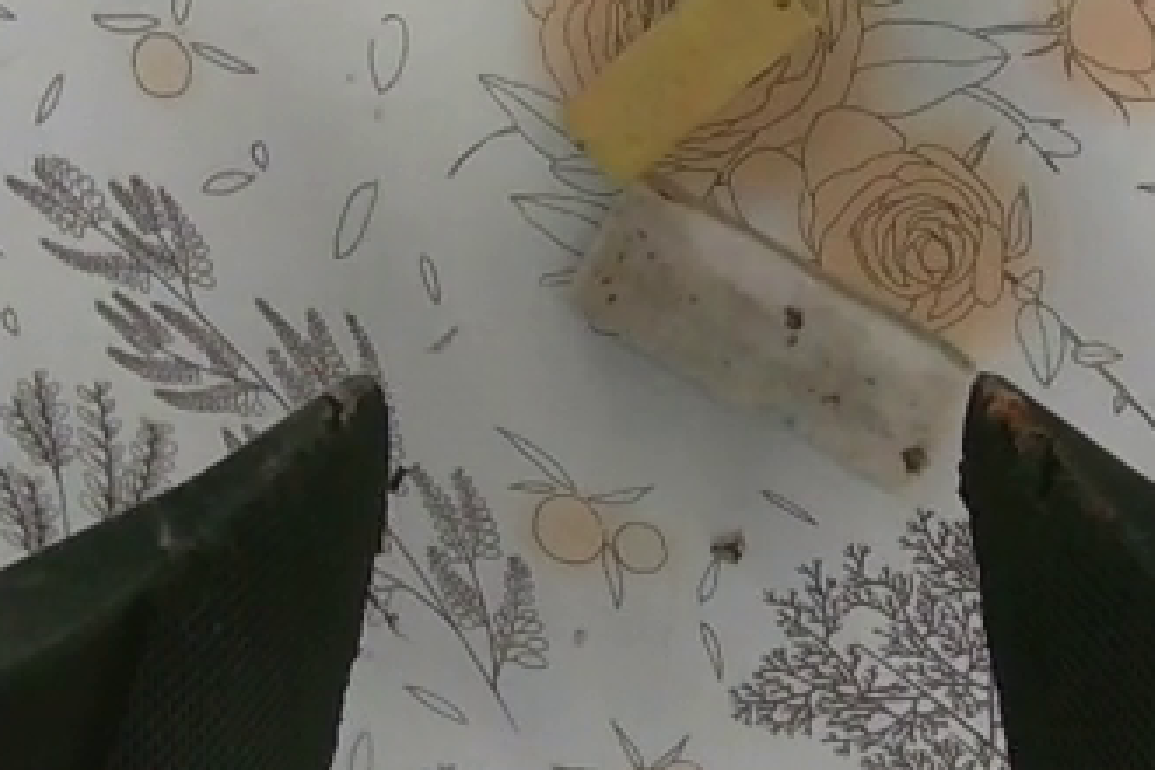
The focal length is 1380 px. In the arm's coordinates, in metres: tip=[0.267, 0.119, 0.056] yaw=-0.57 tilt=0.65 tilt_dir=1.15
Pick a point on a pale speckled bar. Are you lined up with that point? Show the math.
Pale speckled bar: pixel (677, 281)
Going straight down, the gripper lands at: (704, 315)
Gap right in the picture ≈ -0.004 m
Gap up in the picture ≈ 0.005 m
Picture right, in the arm's axes = (cos(yaw), sin(yaw)) = (cos(-0.57), sin(-0.57)) = (0.842, -0.540)
Picture up, in the arm's axes = (-sin(yaw), cos(yaw)) = (0.540, 0.842)
Move = gap right · picture right + gap up · picture up = -0.004 · (0.842, -0.540) + 0.005 · (0.540, 0.842) = (-0.001, 0.006) m
Target = tip + move = (0.267, 0.119) + (-0.001, 0.006) = (0.266, 0.125) m
Length of the move = √((-0.001)² + 0.006²) = 0.006 m
Lined up (within 0.02 m)? 0.006 < 0.02, so yes
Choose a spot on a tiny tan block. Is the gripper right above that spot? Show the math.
Tiny tan block: pixel (726, 36)
Going straight down, the gripper lands at: (704, 315)
Gap right in the picture ≈ 0.003 m
Gap up in the picture ≈ 0.038 m
Picture right, in the arm's axes = (cos(yaw), sin(yaw)) = (cos(-0.57), sin(-0.57)) = (0.842, -0.540)
Picture up, in the arm's axes = (-sin(yaw), cos(yaw)) = (0.540, 0.842)
Move = gap right · picture right + gap up · picture up = 0.003 · (0.842, -0.540) + 0.038 · (0.540, 0.842) = (0.023, 0.030) m
Target = tip + move = (0.267, 0.119) + (0.023, 0.030) = (0.290, 0.149) m
Length of the move = √(0.023² + 0.030²) = 0.038 m
Lined up (within 0.02 m)? 0.038 ≥ 0.02, so no
